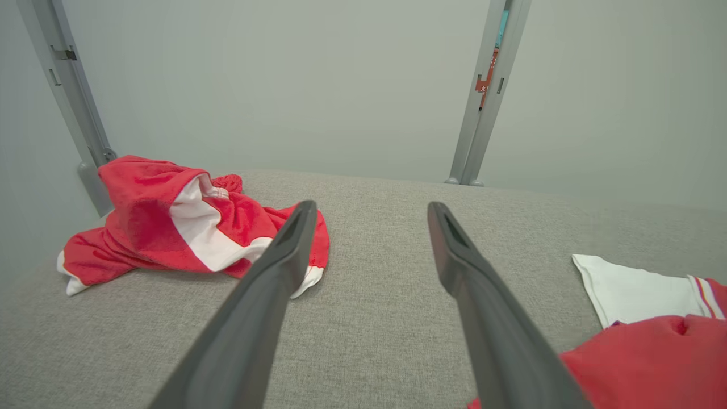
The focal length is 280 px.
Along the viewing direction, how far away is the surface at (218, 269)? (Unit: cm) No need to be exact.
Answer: approx. 23 centimetres
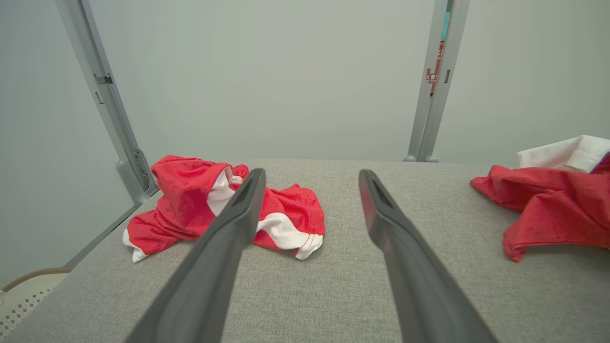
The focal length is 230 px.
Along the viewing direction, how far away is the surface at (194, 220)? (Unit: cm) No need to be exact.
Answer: approx. 26 centimetres
